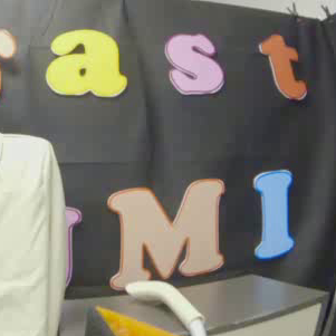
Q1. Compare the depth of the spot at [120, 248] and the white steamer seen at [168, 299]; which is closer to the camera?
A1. The white steamer seen at [168, 299]

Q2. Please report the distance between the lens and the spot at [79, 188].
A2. 942mm

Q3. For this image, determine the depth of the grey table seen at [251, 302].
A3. 690mm

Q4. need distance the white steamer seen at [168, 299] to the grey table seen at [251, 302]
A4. 177mm

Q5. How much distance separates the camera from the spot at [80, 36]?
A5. 1009mm

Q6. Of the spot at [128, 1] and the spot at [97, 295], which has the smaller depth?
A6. The spot at [97, 295]

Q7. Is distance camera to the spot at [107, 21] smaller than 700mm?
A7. No

